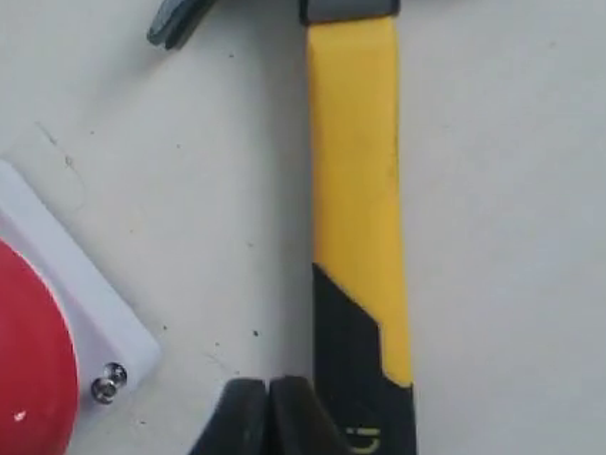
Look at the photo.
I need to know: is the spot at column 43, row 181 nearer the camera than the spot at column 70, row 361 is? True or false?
False.
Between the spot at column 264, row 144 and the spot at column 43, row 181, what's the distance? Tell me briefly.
I get 0.075 m.
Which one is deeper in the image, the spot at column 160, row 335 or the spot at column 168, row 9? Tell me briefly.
The farther one is the spot at column 160, row 335.
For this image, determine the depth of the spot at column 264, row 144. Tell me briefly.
Maybe 0.216 m.
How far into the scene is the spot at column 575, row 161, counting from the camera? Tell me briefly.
0.206 m, roughly.
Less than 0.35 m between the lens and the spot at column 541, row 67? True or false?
True.
